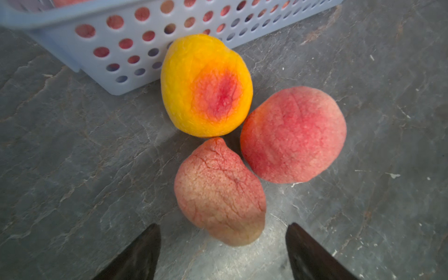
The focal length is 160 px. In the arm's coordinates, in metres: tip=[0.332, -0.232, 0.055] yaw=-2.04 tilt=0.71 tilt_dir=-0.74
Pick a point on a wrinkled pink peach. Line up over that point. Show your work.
Wrinkled pink peach: at (218, 190)
Going straight down, the gripper lands at: (222, 230)
Gap right in the picture ≈ -0.004 m
Gap up in the picture ≈ 0.023 m
Picture right, in the arm's axes = (cos(yaw), sin(yaw)) = (cos(-2.04), sin(-2.04)) = (-0.452, -0.892)
Picture up, in the arm's axes = (-sin(yaw), cos(yaw)) = (0.892, -0.452)
Move = gap right * picture right + gap up * picture up = -0.004 * (-0.452, -0.892) + 0.023 * (0.892, -0.452) = (0.022, -0.007) m
Target = tip + move = (0.332, -0.232) + (0.022, -0.007) = (0.354, -0.239) m
Length of the move = sqrt(0.022^2 + (-0.007)^2) = 0.023 m
Lined up already (within 0.02 m)? 0.023 >= 0.02, so no
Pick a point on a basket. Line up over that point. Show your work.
Basket: at (111, 38)
Going straight down, the gripper lands at: (222, 230)
Gap right in the picture ≈ -0.067 m
Gap up in the picture ≈ 0.103 m
Picture right, in the arm's axes = (cos(yaw), sin(yaw)) = (cos(-2.04), sin(-2.04)) = (-0.452, -0.892)
Picture up, in the arm's axes = (-sin(yaw), cos(yaw)) = (0.892, -0.452)
Move = gap right * picture right + gap up * picture up = -0.067 * (-0.452, -0.892) + 0.103 * (0.892, -0.452) = (0.122, 0.013) m
Target = tip + move = (0.332, -0.232) + (0.122, 0.013) = (0.454, -0.219) m
Length of the move = sqrt(0.122^2 + 0.013^2) = 0.123 m
Lined up already (within 0.02 m)? 0.123 >= 0.02, so no
